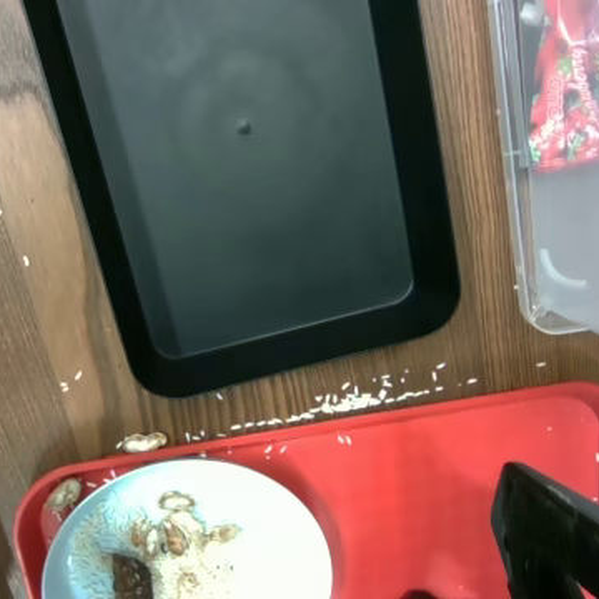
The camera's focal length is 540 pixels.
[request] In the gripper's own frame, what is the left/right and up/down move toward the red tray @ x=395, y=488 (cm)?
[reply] right: 10.7 cm, down: 20.3 cm
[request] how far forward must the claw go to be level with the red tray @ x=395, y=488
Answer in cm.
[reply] approx. 20.2 cm
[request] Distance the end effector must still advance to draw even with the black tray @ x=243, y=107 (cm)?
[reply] approx. 25.5 cm
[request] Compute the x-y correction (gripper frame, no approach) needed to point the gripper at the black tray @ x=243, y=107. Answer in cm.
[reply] right: 0.4 cm, up: 3.6 cm
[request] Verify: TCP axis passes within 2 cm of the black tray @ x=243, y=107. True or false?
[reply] false
